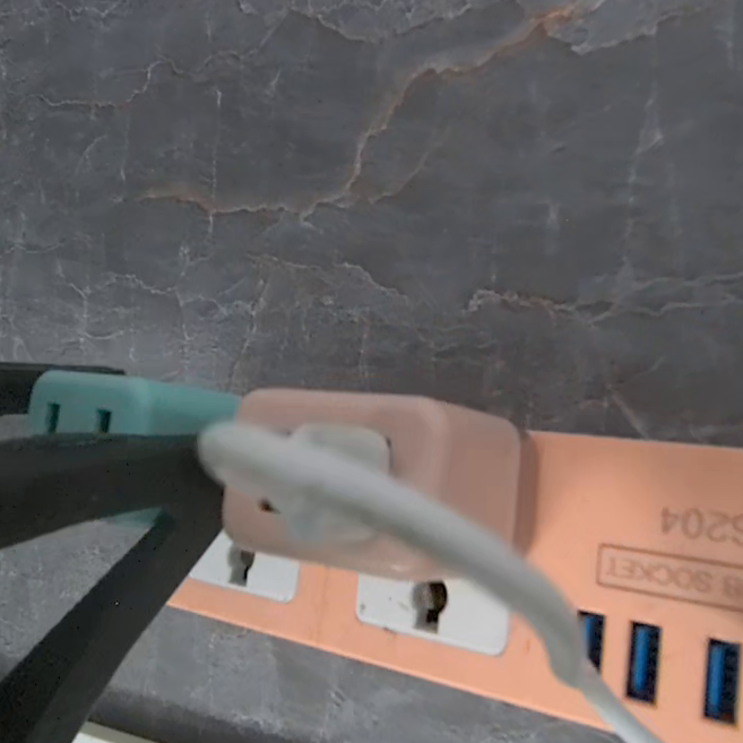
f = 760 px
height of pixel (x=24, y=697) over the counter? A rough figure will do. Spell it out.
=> Ten centimetres
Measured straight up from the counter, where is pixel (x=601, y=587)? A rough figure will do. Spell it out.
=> Four centimetres
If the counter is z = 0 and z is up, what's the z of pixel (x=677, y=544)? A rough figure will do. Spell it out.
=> Four centimetres
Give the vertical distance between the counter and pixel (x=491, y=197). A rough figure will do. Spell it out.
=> Zero centimetres
